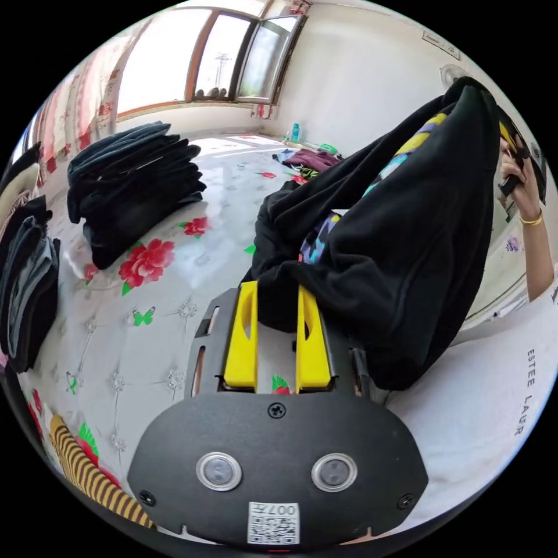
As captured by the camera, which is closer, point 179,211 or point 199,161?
point 179,211

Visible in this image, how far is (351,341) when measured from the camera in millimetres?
78

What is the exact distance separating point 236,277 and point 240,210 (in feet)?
0.74

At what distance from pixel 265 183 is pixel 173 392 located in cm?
65.5

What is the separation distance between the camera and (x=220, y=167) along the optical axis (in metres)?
0.59

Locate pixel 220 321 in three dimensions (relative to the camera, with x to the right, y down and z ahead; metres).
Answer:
(-0.033, 0.020, 0.085)

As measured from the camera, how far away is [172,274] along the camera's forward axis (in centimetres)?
26.4

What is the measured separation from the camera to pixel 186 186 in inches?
13.06

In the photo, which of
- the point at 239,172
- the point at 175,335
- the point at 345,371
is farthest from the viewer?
the point at 239,172

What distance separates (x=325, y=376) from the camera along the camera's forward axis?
2.46 inches

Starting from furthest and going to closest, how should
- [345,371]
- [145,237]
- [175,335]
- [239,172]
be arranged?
1. [239,172]
2. [145,237]
3. [175,335]
4. [345,371]

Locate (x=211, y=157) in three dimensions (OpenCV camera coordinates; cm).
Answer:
(-36.6, -66.5, 66.3)

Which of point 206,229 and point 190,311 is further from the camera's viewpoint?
point 206,229

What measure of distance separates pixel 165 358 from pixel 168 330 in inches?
1.74

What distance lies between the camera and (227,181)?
51.1 cm

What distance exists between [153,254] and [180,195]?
0.17 meters

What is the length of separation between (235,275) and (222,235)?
118mm

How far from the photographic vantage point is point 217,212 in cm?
39.0

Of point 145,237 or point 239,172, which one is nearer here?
point 145,237

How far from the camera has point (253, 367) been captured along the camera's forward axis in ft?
0.21

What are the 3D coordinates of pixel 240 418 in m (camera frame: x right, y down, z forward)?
(-0.014, 0.045, 0.043)

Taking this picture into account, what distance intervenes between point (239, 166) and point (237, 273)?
62.4 cm

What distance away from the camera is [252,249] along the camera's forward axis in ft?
1.09
